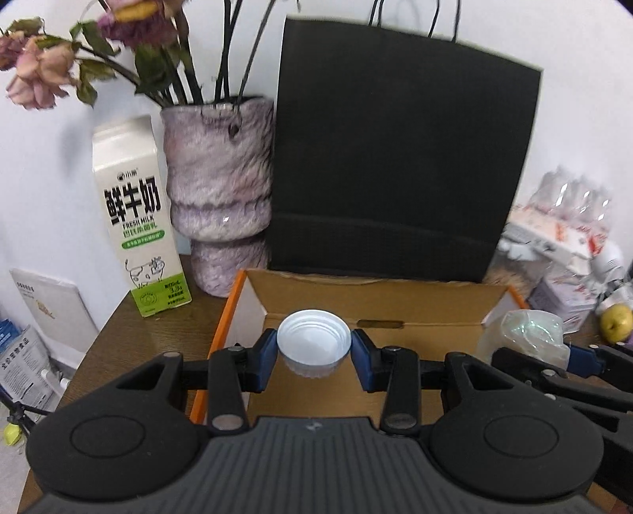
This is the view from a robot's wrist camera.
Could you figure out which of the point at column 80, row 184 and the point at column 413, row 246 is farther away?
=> The point at column 80, row 184
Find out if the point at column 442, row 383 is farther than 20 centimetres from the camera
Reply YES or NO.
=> NO
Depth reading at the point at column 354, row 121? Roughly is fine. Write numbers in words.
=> Twenty-four centimetres
